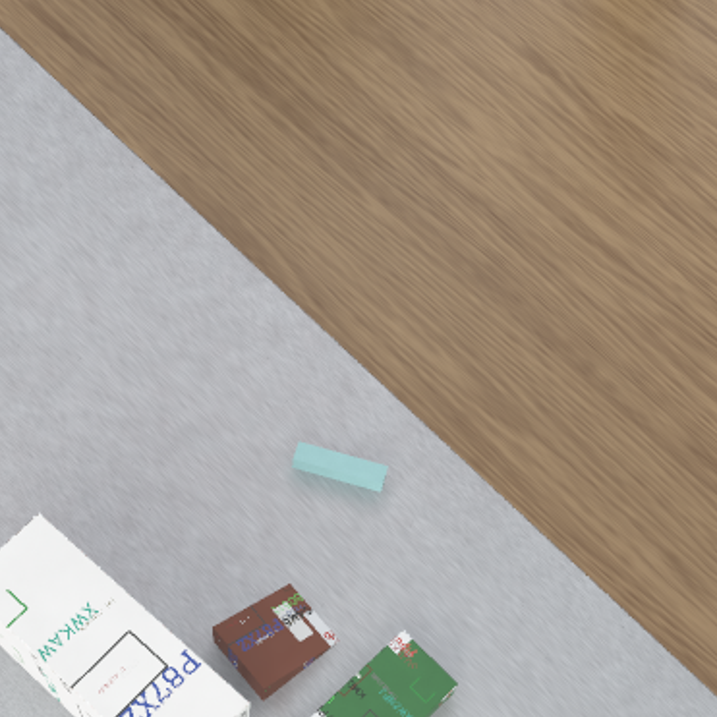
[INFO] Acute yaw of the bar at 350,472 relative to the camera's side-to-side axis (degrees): 15
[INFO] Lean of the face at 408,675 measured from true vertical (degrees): 90
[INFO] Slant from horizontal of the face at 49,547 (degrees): 0
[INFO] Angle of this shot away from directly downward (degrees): 31
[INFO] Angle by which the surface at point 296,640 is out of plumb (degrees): 66
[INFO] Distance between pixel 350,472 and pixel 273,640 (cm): 15.8
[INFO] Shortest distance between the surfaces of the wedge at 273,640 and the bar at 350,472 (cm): 9.9
